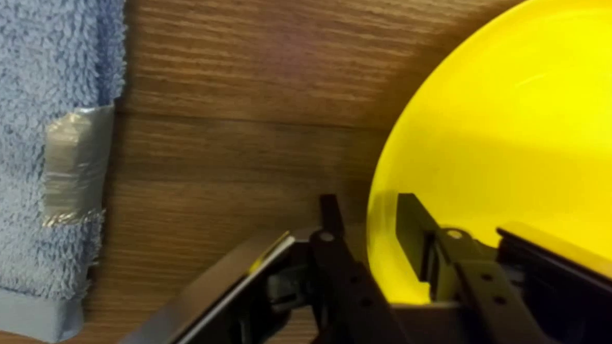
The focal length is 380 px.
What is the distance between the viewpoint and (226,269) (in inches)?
4.22

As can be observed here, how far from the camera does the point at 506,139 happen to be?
17.0 centimetres

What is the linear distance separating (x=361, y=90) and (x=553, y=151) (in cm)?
9.4

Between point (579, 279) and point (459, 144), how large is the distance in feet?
0.259

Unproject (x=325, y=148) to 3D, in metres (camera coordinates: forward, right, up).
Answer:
(0.168, 0.008, 0.010)

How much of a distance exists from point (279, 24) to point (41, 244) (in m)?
0.126

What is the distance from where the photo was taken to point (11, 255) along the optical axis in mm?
149

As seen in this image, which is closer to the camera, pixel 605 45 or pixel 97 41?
pixel 97 41

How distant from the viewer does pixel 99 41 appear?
0.424 feet

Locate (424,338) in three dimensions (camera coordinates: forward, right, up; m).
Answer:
(0.082, 0.026, -0.036)

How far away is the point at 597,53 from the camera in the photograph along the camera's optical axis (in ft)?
0.523

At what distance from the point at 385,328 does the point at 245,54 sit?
0.115 metres

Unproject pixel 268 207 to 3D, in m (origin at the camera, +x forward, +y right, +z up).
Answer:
(0.176, -0.017, -0.016)

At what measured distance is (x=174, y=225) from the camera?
174 mm

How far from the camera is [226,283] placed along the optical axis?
3.95 inches

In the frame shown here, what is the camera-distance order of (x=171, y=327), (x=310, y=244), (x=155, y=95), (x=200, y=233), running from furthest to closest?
(x=200, y=233) > (x=155, y=95) > (x=310, y=244) > (x=171, y=327)

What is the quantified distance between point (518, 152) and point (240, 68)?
12.8cm

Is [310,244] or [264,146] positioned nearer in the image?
[310,244]

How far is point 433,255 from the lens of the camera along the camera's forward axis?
124mm

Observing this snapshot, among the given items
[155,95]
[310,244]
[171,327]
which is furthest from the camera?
[155,95]

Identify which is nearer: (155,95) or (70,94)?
(70,94)

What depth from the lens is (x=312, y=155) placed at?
169 mm

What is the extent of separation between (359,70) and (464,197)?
7.7 centimetres
